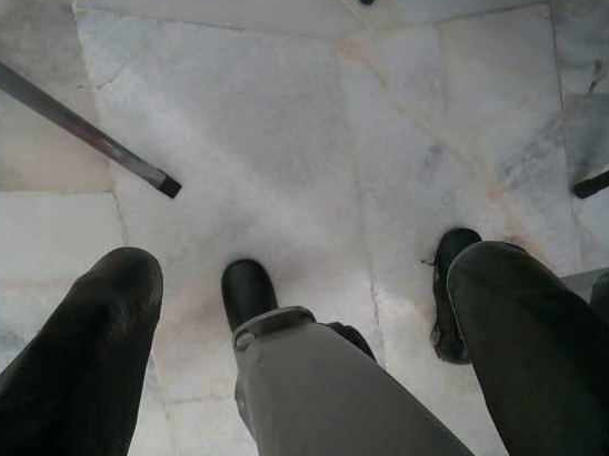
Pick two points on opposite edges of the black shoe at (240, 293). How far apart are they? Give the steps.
Physical span ~ 6.4 cm
Edges: (224, 299), (271, 283)
Apparent span = sqrt((271 - 224)**2 + (299 - 283)**2) = 50 px
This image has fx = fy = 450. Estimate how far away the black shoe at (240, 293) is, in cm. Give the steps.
Depth = focal length * physical span / apparent span = 450 * 6.4 / 50 = 57.6 cm
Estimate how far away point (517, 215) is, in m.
0.618
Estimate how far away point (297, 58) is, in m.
0.563
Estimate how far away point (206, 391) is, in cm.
59.8
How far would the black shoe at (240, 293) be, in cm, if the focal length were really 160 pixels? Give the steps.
Depth = focal length * physical span / apparent span = 160 * 6.4 / 50 = 20.5 cm
